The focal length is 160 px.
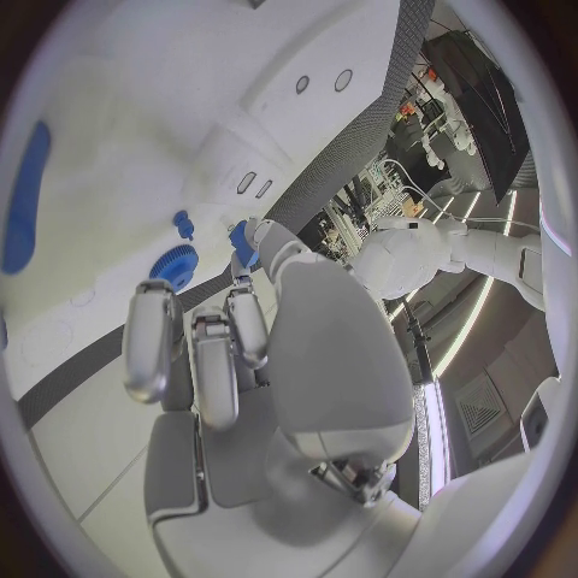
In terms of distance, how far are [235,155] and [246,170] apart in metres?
0.02

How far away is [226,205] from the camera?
0.16m

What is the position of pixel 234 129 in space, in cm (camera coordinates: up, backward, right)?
(8.7, -8.7, -3.3)

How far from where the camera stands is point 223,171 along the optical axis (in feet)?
0.37

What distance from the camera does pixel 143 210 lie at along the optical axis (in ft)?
0.27

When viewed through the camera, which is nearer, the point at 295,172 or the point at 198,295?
the point at 295,172

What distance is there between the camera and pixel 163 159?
68 millimetres

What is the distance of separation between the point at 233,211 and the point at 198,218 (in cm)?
4.7

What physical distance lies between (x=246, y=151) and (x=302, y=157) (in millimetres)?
95

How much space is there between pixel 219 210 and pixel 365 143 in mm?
351

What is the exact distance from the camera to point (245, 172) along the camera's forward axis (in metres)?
0.13

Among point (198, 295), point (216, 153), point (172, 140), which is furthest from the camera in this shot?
point (198, 295)

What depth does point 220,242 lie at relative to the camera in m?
0.22

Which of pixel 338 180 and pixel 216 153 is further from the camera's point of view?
pixel 338 180

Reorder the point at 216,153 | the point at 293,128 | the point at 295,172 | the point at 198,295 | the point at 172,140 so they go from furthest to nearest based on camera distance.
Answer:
1. the point at 198,295
2. the point at 295,172
3. the point at 293,128
4. the point at 216,153
5. the point at 172,140

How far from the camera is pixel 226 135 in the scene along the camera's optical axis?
0.09m

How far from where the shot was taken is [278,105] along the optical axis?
9.0cm

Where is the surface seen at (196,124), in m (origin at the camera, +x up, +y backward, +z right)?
(0.075, -0.067, -0.049)

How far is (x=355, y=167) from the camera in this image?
405 millimetres

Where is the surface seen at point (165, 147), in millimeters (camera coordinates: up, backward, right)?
(63, -63, -66)

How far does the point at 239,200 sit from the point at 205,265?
116 mm

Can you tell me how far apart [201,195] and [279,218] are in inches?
9.32

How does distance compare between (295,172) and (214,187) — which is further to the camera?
(295,172)
